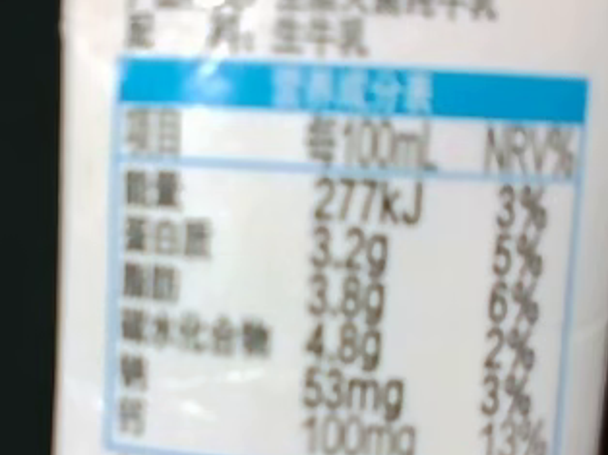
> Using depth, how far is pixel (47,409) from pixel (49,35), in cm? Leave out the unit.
6.5
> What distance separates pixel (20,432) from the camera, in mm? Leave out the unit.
203
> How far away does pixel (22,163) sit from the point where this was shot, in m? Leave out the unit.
0.205
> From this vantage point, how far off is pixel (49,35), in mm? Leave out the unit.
206
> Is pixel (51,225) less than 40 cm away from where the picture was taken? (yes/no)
yes
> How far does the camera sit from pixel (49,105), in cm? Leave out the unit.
20.5
